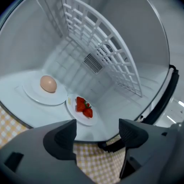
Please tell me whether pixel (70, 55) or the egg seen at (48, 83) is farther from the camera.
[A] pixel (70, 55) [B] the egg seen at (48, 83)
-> A
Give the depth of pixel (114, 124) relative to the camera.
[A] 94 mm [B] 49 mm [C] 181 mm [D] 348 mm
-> C
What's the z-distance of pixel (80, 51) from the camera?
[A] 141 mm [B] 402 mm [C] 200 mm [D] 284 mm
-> C
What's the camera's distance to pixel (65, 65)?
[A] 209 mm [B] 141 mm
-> A
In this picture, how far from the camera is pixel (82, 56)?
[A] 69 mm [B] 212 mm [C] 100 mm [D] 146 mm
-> B
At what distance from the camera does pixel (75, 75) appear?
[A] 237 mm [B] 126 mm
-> A
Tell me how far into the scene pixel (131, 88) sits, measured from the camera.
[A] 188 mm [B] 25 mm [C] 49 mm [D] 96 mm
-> A
